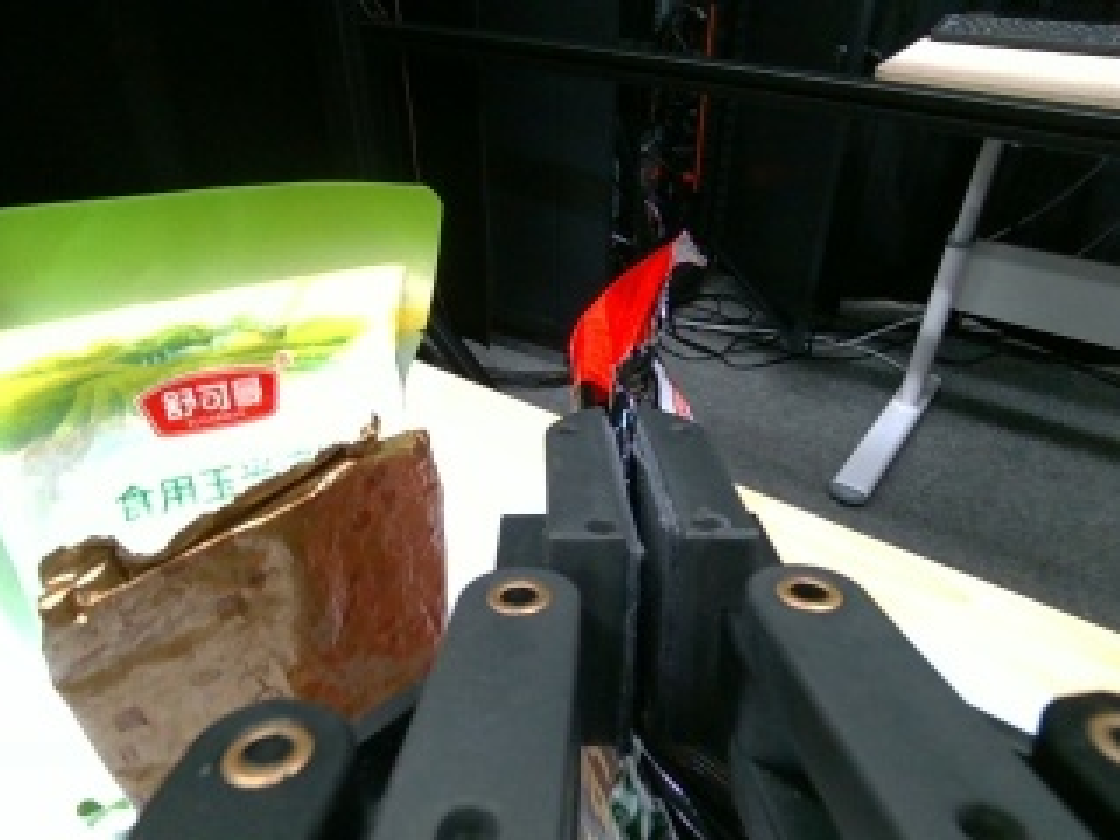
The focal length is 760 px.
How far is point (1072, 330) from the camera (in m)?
1.431
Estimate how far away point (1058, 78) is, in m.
0.937
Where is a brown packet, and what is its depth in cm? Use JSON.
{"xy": [285, 603], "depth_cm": 15.2}
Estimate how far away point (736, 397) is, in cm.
168.6
